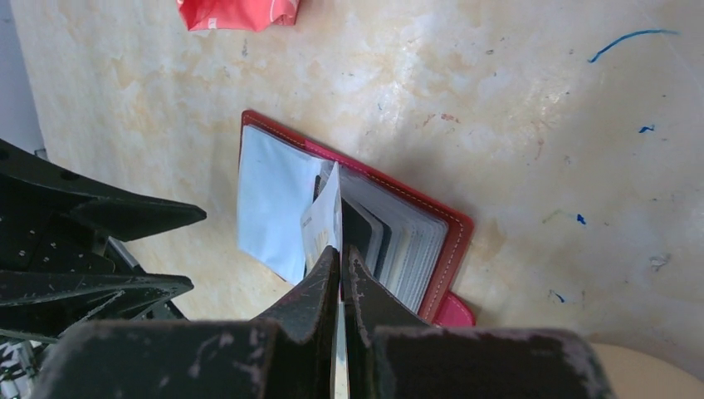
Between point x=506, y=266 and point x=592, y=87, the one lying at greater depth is point x=506, y=266.
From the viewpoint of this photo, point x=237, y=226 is 258 millimeters away.
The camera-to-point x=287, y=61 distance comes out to 198 millimeters.
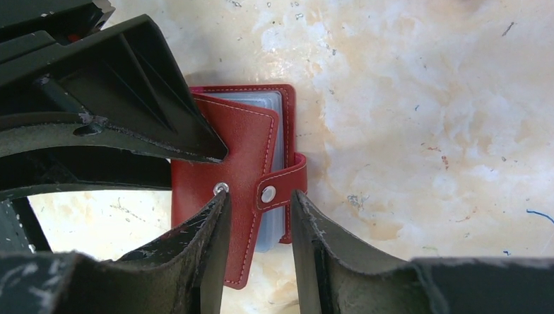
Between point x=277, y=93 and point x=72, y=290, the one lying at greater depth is point x=277, y=93.
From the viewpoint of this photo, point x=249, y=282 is 226 millimeters away.
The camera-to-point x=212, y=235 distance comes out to 93 millimeters.
